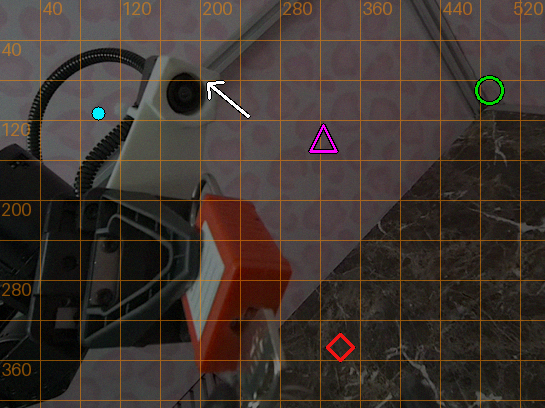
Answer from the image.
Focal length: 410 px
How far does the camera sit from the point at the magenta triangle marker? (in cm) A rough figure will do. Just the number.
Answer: 77
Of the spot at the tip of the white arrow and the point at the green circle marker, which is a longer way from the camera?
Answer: point at the green circle marker
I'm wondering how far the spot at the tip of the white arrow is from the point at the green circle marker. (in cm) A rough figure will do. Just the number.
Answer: 72
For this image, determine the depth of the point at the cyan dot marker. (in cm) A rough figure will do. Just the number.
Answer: 67
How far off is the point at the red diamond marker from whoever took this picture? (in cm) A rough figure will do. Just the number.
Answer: 62
